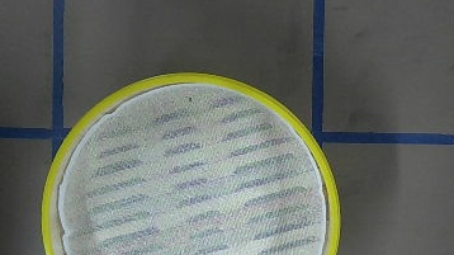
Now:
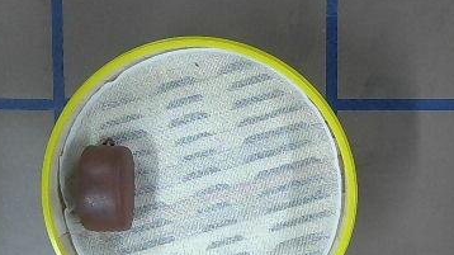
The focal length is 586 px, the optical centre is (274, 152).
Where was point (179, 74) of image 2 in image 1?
[173, 107]
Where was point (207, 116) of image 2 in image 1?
[200, 146]
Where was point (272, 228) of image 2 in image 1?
[259, 254]
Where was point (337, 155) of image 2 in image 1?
[322, 185]
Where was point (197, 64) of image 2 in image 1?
[190, 98]
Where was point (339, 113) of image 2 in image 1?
[323, 145]
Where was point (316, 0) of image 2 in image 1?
[303, 40]
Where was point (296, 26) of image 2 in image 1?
[284, 63]
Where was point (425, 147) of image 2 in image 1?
[405, 179]
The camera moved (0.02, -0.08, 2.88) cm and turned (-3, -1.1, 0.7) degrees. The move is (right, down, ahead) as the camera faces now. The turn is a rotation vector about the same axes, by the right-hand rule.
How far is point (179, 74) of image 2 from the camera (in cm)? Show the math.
Match in image 1: (173, 107)
Lens distortion: small
Corrected for the turn = (173, 107) rotated by (3, 1.1, -0.7) degrees = (183, 77)
Parallax in x = 183 - 179 = 4 px, too small to triangulate
Depth by eye: about 43.6 cm
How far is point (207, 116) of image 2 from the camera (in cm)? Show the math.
Match in image 1: (200, 146)
Lens distortion: small
Corrected for the turn = (200, 146) rotated by (3, 1.1, -0.7) degrees = (211, 116)
Parallax in x = 211 - 207 = 4 px, too small to triangulate
Depth by eye: about 44.0 cm
